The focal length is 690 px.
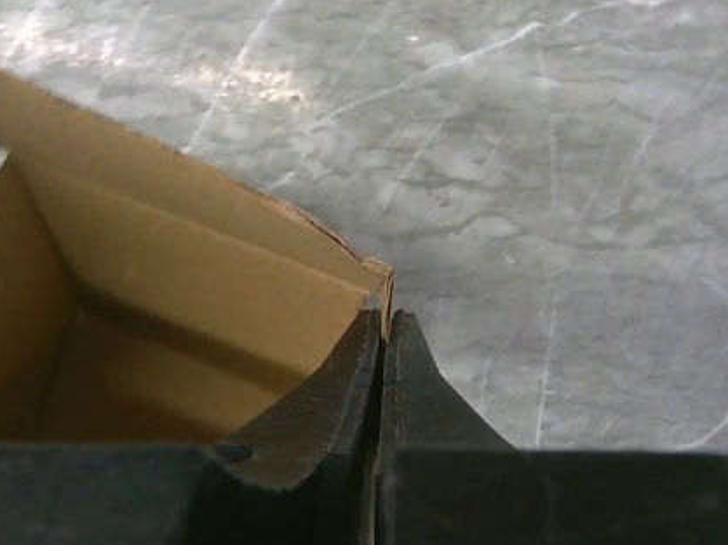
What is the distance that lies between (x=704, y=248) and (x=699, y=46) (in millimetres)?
75

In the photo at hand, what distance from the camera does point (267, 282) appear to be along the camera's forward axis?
7.57 inches

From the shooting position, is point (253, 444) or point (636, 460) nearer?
point (636, 460)

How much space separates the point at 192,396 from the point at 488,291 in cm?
11.6

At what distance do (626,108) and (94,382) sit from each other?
219 mm

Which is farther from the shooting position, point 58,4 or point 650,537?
point 58,4

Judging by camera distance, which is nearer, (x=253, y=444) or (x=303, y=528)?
(x=303, y=528)

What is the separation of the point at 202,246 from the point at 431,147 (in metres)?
0.102

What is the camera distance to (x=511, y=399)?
0.260 meters

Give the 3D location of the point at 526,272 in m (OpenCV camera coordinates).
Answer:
(0.061, 0.000, 0.255)

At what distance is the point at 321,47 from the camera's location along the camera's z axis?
0.826 ft

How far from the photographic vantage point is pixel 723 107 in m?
0.242

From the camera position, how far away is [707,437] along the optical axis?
0.256 metres

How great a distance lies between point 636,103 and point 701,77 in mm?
26

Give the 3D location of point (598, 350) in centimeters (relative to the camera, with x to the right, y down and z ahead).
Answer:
(8.9, 3.0, 25.6)

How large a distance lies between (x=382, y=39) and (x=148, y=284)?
0.393 ft

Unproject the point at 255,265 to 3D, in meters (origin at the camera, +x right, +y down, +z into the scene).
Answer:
(-0.029, -0.002, 0.185)

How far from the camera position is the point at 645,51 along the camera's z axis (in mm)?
242

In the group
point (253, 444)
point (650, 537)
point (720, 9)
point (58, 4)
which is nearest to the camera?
point (650, 537)

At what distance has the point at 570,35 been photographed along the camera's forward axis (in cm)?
24.4

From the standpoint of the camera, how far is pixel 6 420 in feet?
0.724

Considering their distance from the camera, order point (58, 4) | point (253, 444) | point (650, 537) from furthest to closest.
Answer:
point (58, 4), point (253, 444), point (650, 537)

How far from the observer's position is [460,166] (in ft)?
0.828
